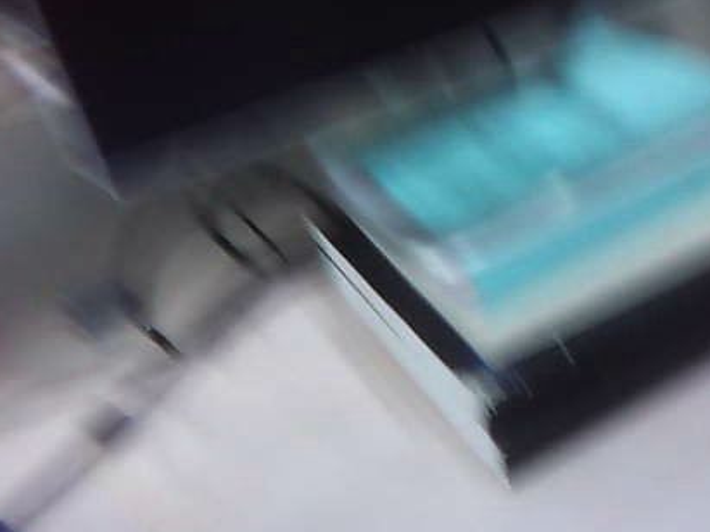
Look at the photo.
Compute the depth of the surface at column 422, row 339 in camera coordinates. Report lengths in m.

0.423 meters

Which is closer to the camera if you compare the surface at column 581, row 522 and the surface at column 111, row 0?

The surface at column 111, row 0

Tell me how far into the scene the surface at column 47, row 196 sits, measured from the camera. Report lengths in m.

0.509 meters

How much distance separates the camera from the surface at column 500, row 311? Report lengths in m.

0.399 meters

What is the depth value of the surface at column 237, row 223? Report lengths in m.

0.561 meters

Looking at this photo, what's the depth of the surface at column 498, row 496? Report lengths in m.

0.392 meters

